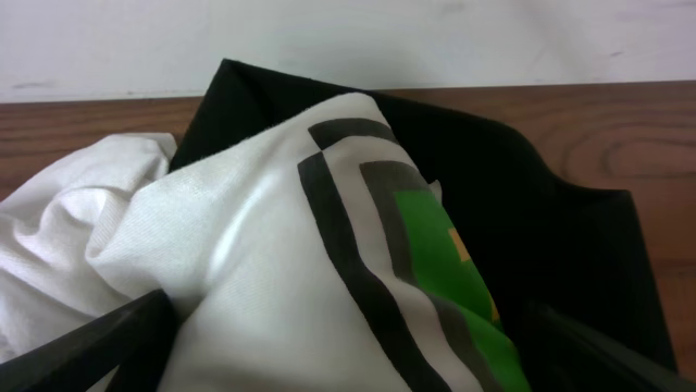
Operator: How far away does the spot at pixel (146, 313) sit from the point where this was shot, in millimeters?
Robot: 84 mm.
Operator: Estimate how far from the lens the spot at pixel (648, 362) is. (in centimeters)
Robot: 6.3 cm.
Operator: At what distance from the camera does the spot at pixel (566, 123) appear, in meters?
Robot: 0.174 m.
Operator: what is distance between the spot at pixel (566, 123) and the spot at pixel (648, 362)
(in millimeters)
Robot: 140 mm.
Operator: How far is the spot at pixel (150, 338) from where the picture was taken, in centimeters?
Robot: 8.6 cm.
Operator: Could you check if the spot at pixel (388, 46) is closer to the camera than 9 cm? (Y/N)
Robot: N.
